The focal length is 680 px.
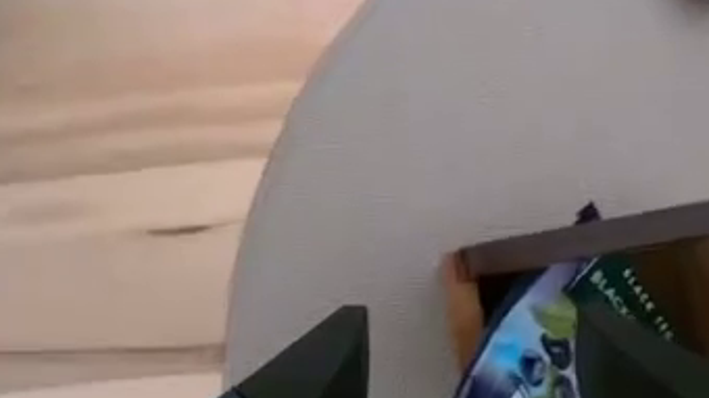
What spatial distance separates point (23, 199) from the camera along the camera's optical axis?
237 millimetres

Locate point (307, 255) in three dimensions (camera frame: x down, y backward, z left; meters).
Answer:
(0.018, -0.221, 0.015)

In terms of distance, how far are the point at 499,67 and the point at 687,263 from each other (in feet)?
0.287

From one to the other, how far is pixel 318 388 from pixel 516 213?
15.1cm

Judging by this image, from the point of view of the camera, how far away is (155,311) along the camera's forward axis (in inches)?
8.85

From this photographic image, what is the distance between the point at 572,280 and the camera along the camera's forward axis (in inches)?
6.05

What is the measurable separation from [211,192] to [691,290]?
151 millimetres

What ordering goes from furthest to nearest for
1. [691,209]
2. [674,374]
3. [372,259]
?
[372,259]
[691,209]
[674,374]

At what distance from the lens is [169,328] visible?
0.223 metres

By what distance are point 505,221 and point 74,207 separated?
0.470 feet

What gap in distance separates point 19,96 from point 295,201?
0.339 ft

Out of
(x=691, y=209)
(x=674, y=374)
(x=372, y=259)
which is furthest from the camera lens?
(x=372, y=259)

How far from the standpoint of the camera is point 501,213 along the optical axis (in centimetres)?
21.5

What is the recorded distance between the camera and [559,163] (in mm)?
215

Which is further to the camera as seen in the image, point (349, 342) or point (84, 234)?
point (84, 234)

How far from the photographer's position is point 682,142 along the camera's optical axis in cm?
21.1

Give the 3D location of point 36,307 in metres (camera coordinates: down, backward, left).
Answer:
(0.036, -0.230, 0.104)

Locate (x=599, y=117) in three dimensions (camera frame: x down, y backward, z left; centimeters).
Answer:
(-2.7, -21.6, -8.0)

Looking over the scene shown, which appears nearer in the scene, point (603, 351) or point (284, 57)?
point (603, 351)

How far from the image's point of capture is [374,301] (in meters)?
0.216

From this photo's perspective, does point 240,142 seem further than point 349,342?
Yes

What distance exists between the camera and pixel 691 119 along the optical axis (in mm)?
212

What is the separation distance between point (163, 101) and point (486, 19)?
11.3 cm
